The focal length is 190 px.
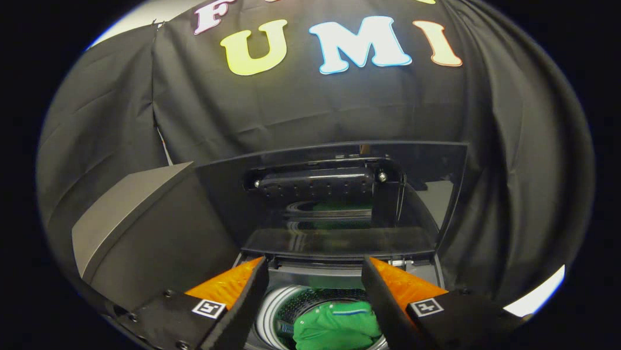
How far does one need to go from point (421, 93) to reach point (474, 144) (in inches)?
14.09

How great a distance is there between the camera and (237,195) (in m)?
0.278

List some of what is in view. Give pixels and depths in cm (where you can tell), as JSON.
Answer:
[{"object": "green garment", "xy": [336, 333]}, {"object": "lid", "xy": [331, 201], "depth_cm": 24.6}]

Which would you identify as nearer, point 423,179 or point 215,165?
point 423,179

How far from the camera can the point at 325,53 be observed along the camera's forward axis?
600mm

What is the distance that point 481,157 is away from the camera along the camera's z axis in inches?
24.25

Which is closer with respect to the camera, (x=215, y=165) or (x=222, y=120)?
(x=215, y=165)

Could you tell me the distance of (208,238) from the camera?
11.66 inches

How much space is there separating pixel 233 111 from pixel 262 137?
20.0 cm

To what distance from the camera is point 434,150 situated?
7.56 inches

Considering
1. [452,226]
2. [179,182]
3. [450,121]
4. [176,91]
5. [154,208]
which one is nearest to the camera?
[154,208]

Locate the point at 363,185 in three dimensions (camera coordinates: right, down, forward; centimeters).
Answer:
(6.1, 1.3, 21.6)

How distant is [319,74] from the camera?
64.6cm

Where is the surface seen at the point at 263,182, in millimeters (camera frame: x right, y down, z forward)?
(-63, 11, 247)

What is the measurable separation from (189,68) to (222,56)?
7.60 inches

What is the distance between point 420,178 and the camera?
0.213m

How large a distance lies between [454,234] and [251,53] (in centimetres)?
146.2

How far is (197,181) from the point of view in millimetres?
298
